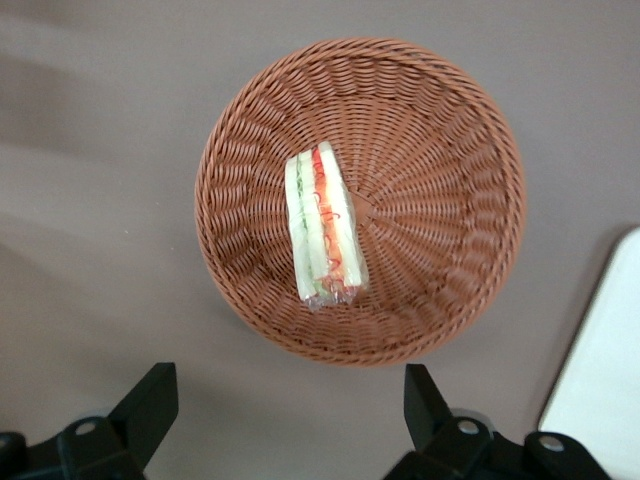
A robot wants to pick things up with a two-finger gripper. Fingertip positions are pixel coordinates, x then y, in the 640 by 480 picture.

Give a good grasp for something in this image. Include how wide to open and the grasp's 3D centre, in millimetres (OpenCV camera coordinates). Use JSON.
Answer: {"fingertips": [[289, 265], [365, 241]], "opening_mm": 64, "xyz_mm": [3, 7, 309]}

